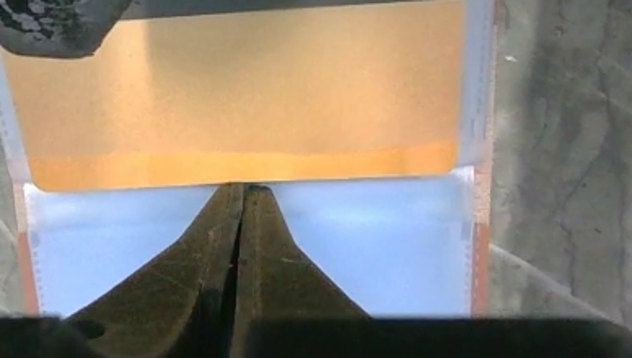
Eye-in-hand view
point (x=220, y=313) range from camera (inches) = 3.3
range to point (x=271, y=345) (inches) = 1.3
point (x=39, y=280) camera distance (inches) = 6.4
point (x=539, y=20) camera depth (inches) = 5.7
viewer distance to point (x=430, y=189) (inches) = 6.1
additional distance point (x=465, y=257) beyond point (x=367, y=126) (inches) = 1.0
